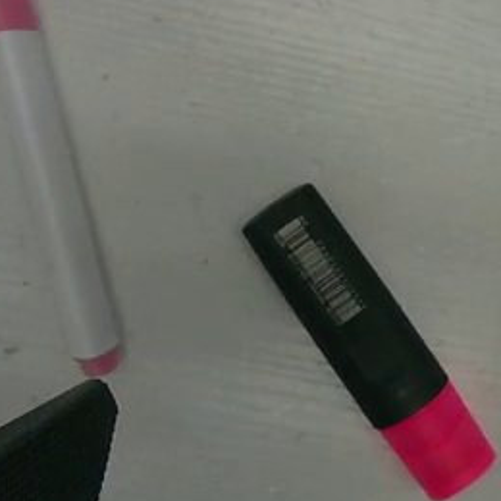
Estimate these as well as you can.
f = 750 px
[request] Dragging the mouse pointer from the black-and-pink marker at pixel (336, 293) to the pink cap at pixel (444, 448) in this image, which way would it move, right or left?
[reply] right
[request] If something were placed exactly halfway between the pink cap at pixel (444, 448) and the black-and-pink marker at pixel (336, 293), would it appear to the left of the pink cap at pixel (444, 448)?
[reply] yes
